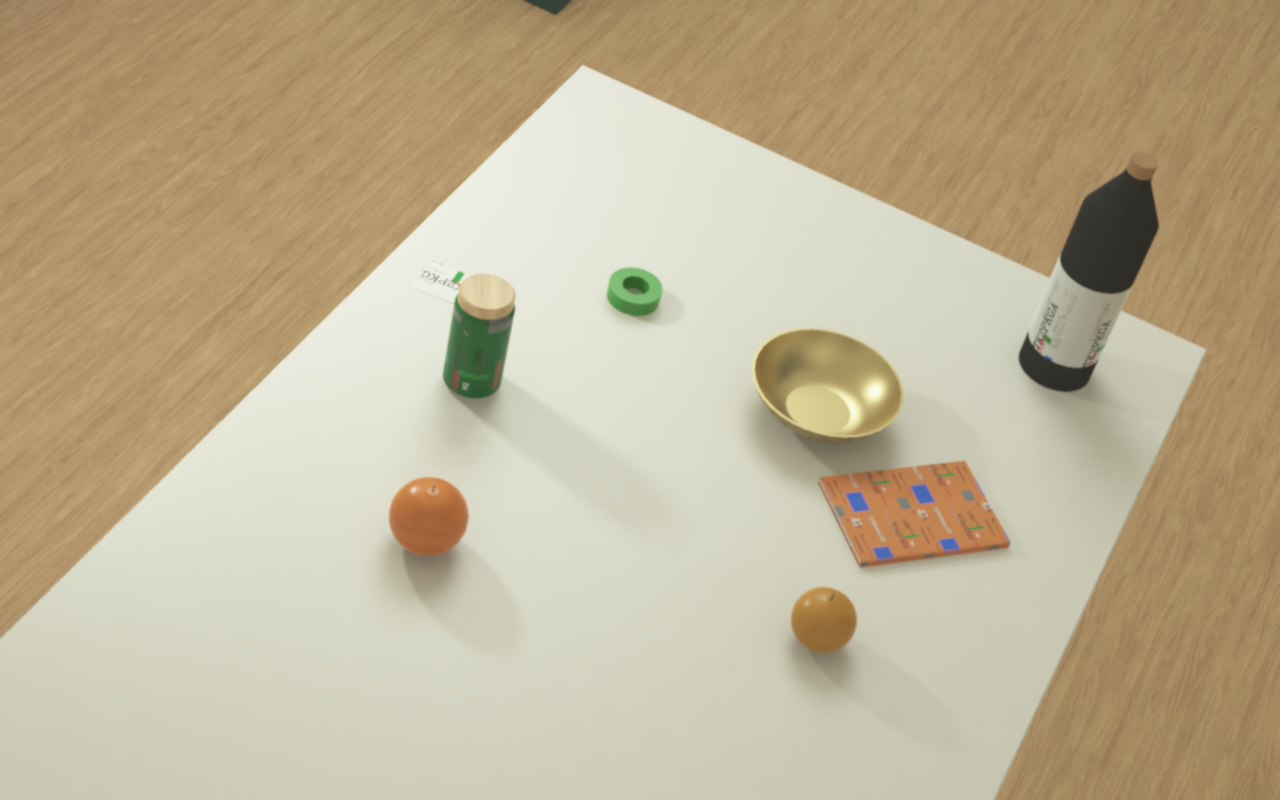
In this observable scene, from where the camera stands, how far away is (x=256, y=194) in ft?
12.61

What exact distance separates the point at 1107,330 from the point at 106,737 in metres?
1.20

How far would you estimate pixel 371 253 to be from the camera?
3.79m

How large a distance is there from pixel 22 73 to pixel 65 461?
0.99 meters

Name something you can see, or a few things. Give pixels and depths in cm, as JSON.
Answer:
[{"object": "book", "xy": [913, 513], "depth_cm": 228.7}, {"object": "bowl", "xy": [826, 385], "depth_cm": 241.4}]

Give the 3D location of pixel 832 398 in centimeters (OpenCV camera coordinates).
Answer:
(21.7, -0.2, 240.1)

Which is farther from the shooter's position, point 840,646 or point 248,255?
point 248,255

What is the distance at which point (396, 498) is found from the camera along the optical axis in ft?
6.90

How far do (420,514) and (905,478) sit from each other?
1.836ft

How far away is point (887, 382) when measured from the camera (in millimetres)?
2389

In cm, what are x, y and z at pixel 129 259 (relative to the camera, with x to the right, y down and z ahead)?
(-87.7, -24.1, 366.1)

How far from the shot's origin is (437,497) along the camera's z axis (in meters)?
2.09

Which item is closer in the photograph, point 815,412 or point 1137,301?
point 815,412

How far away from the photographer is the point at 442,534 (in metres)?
2.09

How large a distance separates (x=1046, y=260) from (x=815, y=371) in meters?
1.83

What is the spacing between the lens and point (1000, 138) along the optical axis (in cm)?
439.6

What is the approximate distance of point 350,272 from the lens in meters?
3.74

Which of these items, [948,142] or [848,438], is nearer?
[848,438]
